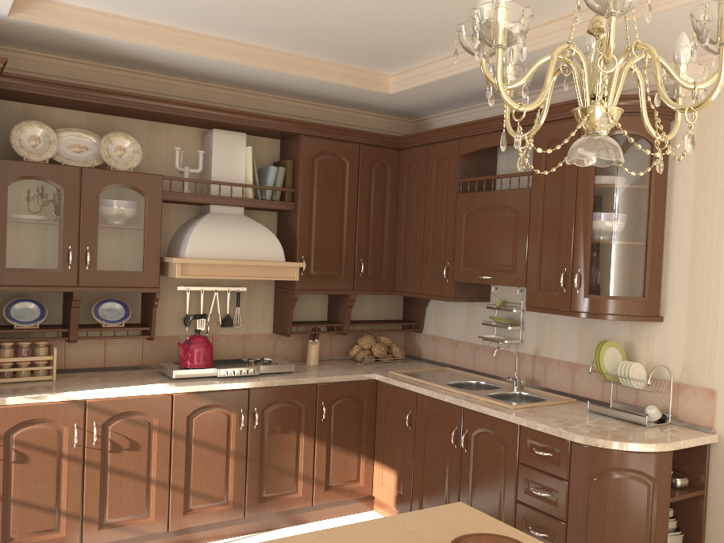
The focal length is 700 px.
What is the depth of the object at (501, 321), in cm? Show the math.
Endpoints: (488, 317), (518, 324)
True size ≈ 17.4 cm
Apparent size = √((518 − 488)² + (324 − 317)²) = 31 px
Distance from the camera = focal length × true size ÷ apparent size = 700 × 17.4 ÷ 31 = 392.9 cm
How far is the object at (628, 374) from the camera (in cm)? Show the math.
Endpoints: (629, 361), (631, 387)
True size ≈ 12.0 cm
Apparent size = √((631 − 629)² + (387 − 361)²) = 26 px
Distance from the camera = focal length × true size ÷ apparent size = 700 × 12.0 ÷ 26 = 323.1 cm
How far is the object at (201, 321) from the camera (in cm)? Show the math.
Endpoints: (202, 289), (200, 330)
True size ≈ 24.3 cm
Apparent size = √((202 − 200)² + (330 − 289)²) = 41 px
Distance from the camera = focal length × true size ÷ apparent size = 700 × 24.3 ÷ 41 = 414.9 cm
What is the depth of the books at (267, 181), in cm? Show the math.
Endpoints: (269, 165), (269, 199)
True size ≈ 20.7 cm
Apparent size = 199 − 165 = 34 px
Distance from the camera = focal length × true size ÷ apparent size = 700 × 20.7 ÷ 34 = 426.2 cm
